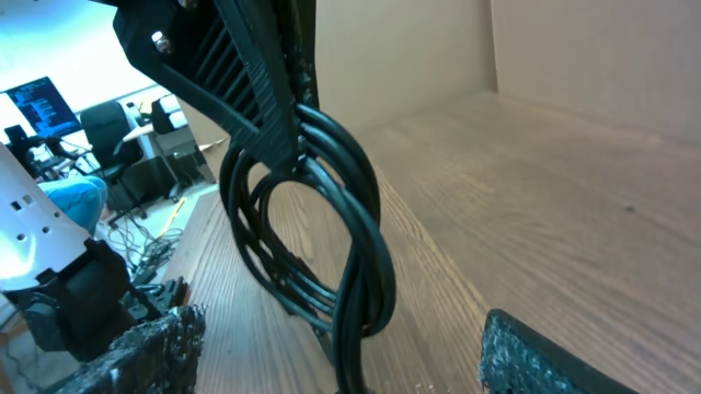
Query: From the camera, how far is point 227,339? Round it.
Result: About 42 cm
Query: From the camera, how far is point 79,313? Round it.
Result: About 33 cm
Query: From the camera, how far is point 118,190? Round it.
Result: About 323 cm
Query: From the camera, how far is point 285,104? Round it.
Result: About 11 cm
